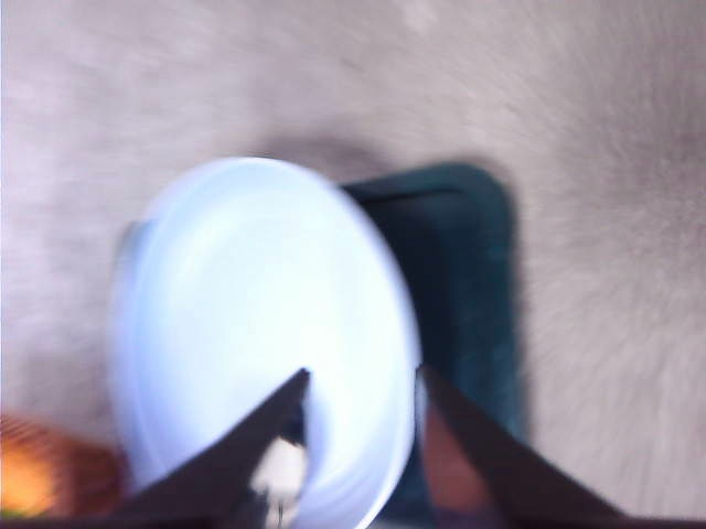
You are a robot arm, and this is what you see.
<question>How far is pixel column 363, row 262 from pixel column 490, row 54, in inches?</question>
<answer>Straight line: 4.0 inches.</answer>
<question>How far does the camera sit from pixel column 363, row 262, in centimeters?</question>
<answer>21.1 centimeters or so.</answer>
